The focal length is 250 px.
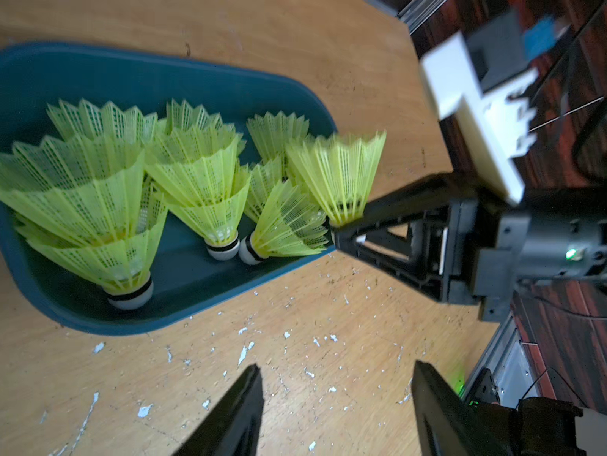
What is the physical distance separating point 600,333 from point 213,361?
744 millimetres

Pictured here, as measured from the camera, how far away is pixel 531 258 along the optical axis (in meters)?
0.133

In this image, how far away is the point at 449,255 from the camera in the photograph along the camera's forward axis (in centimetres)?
14.0

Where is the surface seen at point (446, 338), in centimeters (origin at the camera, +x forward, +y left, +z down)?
(42.3, -25.4, 18.3)

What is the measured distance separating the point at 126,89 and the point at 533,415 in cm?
56.8

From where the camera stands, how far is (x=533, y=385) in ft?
1.846

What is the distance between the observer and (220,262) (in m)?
0.243

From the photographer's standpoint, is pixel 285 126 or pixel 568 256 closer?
pixel 568 256

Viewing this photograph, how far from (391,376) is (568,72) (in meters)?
0.615

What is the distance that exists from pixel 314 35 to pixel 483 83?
366 mm

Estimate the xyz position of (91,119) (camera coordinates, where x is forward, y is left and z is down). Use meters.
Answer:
(0.173, 0.129, -0.062)

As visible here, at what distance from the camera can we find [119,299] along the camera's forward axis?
180 millimetres

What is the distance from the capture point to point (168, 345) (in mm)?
213

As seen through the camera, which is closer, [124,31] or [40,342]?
[40,342]

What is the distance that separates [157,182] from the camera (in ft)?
0.571

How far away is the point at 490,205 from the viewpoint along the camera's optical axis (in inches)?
5.21
